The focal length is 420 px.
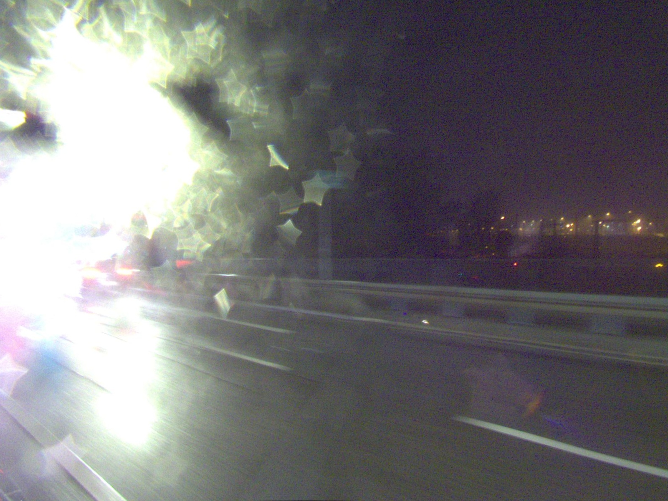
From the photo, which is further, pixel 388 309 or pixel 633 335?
pixel 388 309

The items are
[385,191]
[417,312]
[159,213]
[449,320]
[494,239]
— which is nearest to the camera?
[449,320]

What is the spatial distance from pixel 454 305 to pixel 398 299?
4.38ft

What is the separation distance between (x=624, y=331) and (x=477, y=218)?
6626 cm

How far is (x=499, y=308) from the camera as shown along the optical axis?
30.3 feet

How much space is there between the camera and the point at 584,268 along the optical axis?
9.60 metres

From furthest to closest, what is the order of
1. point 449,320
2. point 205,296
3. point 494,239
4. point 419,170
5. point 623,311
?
1. point 494,239
2. point 419,170
3. point 205,296
4. point 449,320
5. point 623,311

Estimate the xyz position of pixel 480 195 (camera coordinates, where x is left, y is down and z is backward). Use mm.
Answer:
(-25458, -9394, -74360)

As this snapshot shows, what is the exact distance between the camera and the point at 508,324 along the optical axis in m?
7.80

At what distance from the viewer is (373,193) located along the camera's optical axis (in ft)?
64.3

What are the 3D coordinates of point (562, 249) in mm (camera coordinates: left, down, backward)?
(-20111, -50, -38040)

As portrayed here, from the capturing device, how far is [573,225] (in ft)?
123

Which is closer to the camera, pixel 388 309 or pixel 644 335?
pixel 644 335

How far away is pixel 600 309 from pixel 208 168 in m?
25.9

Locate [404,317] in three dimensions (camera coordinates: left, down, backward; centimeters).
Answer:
(-148, 138, -890)

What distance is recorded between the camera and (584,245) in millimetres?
37781

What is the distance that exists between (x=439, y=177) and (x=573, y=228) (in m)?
18.1

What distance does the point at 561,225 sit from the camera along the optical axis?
36.4 m

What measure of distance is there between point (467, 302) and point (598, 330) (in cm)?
213

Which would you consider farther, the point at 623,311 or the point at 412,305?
the point at 412,305

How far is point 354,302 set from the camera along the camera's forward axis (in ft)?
33.6

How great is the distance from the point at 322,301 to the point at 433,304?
2.75 meters

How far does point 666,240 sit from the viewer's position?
20896 millimetres
